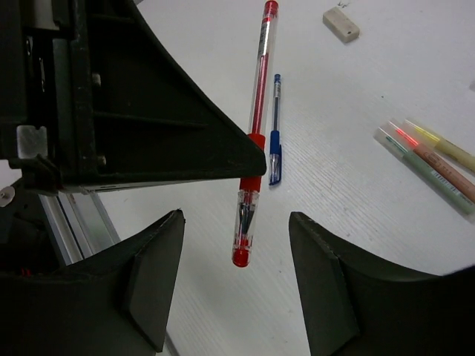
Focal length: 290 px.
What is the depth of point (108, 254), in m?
0.089
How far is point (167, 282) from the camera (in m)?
0.117
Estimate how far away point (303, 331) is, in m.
0.253
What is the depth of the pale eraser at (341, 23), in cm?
34.8
